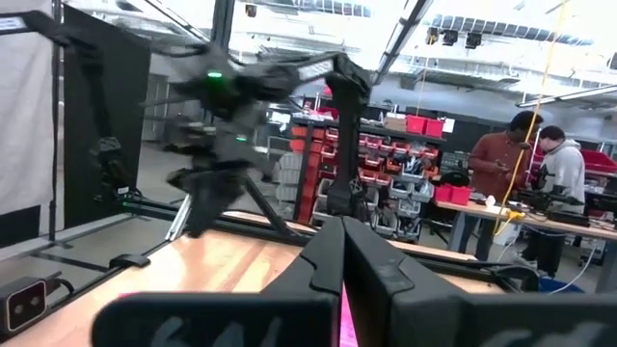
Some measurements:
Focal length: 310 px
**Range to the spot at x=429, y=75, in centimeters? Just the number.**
427.5

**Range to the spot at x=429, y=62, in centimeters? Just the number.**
421.5

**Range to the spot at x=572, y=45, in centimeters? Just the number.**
350.9

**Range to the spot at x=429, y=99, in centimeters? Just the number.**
429.4

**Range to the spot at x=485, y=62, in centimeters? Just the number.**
405.6

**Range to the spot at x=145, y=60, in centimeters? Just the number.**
273.5

